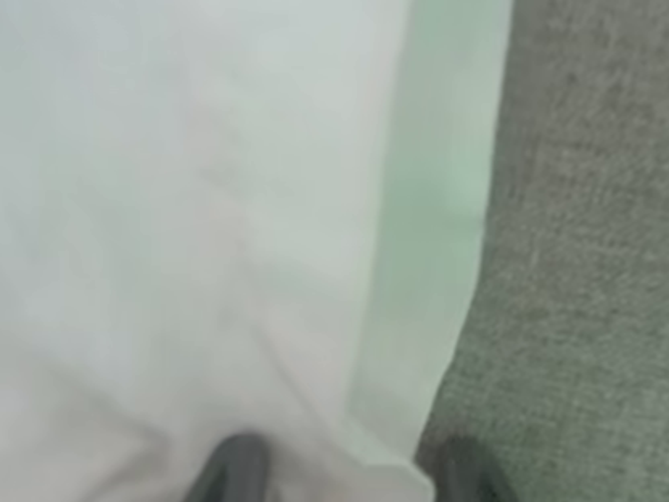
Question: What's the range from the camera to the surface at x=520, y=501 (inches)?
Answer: 3.5 in

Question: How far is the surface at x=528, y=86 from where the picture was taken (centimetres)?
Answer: 10.0 cm

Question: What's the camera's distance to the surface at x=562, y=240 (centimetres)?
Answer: 9.4 cm

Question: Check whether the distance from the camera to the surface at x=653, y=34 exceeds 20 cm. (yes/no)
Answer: No

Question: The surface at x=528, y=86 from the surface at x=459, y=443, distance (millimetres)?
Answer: 44 mm

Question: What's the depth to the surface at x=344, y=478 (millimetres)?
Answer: 87 mm

